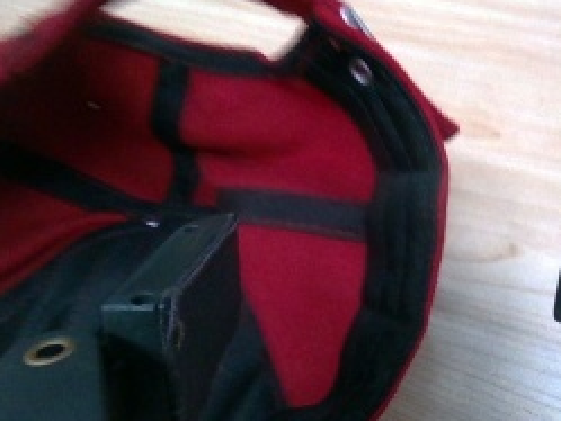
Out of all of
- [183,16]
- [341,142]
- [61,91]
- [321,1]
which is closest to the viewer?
[321,1]

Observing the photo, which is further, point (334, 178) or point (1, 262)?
point (1, 262)

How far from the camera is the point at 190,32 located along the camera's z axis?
301 millimetres

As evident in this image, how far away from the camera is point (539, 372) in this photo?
15.4cm

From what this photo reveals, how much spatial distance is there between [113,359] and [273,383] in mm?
110

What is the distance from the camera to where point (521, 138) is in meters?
0.21

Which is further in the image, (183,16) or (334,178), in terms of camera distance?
(183,16)

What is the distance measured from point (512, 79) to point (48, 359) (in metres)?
0.24

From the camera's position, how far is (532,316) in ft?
0.54

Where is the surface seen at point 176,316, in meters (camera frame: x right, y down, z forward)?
(-0.015, 0.015, 0.073)

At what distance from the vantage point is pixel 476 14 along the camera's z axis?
269mm

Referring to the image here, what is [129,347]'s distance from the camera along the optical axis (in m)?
0.07

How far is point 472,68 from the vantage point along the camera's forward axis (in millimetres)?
244

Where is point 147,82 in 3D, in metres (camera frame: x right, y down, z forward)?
(-0.048, -0.047, 0.191)

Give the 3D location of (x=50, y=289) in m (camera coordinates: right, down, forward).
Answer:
(-0.089, 0.031, 0.206)

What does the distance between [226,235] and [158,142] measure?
0.12 metres

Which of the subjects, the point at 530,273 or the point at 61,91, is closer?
the point at 530,273

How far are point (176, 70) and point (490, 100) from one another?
14.6 centimetres

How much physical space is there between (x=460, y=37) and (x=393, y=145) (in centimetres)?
15.7

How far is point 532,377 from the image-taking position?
154 mm

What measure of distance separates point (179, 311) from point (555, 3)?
0.29 metres

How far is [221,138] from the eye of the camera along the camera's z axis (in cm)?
19.3

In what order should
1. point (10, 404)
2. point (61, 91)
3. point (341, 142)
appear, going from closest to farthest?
1. point (10, 404)
2. point (341, 142)
3. point (61, 91)
